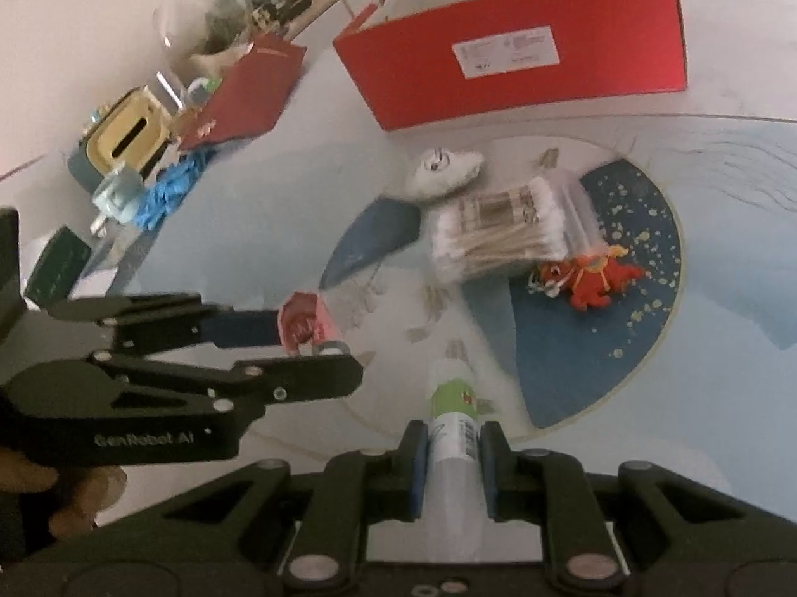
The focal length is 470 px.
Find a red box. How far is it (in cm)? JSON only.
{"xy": [568, 13], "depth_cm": 27.9}
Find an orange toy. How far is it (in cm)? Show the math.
Location: (593, 279)
Endpoints: (545, 293), (642, 267)
Apparent size = sqrt((642 - 545)^2 + (293 - 267)^2) = 100 px
Real size ≈ 5.4 cm
Distance = focal length * real size / apparent size = 470 * 5.4 / 100 = 25.4 cm
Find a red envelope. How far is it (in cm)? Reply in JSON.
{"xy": [248, 102], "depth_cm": 56.9}
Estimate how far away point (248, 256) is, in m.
0.396
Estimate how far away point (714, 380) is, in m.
0.197
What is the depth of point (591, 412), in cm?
21.3
